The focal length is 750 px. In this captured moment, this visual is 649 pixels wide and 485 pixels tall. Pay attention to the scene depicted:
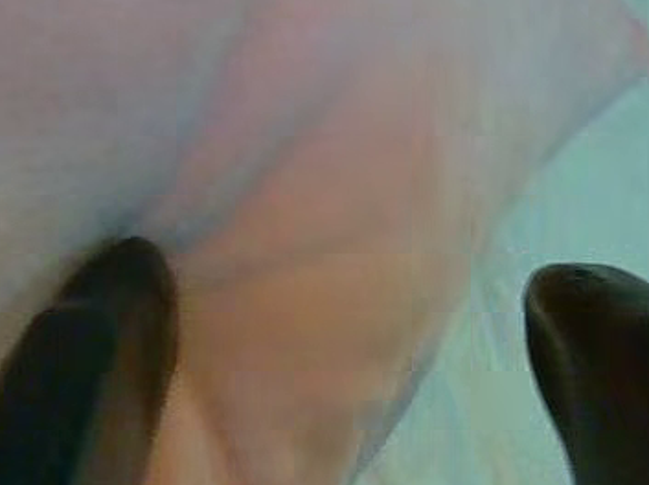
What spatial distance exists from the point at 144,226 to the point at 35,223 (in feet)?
0.053

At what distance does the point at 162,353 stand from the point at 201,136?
0.030 meters

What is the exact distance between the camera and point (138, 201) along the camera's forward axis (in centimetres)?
9.8

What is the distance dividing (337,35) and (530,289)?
0.166 ft

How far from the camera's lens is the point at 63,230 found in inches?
3.57

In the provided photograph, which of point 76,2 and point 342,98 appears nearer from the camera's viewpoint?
point 76,2

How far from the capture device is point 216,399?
10.7 cm

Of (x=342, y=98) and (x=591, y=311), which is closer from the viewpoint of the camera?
(x=591, y=311)

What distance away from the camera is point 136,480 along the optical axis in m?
0.085

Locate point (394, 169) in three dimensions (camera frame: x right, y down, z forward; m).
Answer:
(0.012, -0.012, 0.128)

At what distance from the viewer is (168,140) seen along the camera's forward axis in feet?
0.323

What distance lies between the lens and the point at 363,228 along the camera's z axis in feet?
0.396

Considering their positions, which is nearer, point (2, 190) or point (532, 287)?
point (2, 190)

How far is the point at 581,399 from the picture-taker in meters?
0.091

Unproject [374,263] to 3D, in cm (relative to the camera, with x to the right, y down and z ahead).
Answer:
(0.8, 0.3, 12.0)

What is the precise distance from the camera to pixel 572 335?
0.305 feet

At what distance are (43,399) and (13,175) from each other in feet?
0.102
